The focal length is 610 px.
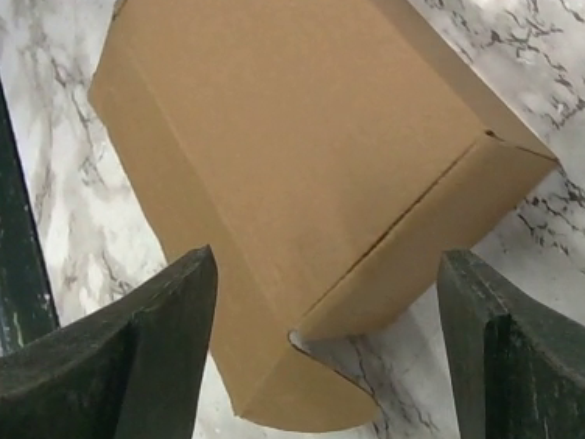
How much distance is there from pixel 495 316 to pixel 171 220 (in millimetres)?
179

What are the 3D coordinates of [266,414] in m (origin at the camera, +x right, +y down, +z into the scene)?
(-0.009, 0.068, 0.221)

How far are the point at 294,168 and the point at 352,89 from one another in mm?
33

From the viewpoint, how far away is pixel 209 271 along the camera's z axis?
5.63 inches

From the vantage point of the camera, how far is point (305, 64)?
202 millimetres

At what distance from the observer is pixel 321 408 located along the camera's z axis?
0.701 feet

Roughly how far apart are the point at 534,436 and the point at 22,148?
1.435 ft

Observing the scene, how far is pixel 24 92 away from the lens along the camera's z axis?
45.3 centimetres

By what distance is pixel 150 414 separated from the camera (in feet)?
0.341

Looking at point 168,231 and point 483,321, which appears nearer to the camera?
point 483,321

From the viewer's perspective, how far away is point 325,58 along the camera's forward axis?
0.644 feet

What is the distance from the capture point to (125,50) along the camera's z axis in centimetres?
27.8

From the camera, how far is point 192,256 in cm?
14.0

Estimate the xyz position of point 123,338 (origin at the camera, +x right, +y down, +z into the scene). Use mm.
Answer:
(-25, 17, 95)

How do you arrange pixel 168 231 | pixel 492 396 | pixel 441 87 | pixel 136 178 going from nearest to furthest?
pixel 492 396 < pixel 441 87 < pixel 168 231 < pixel 136 178

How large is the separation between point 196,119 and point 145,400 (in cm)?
15.4

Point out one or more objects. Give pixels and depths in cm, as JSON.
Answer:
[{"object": "paper box", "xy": [305, 167], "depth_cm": 20.0}]

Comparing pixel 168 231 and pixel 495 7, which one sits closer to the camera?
pixel 495 7
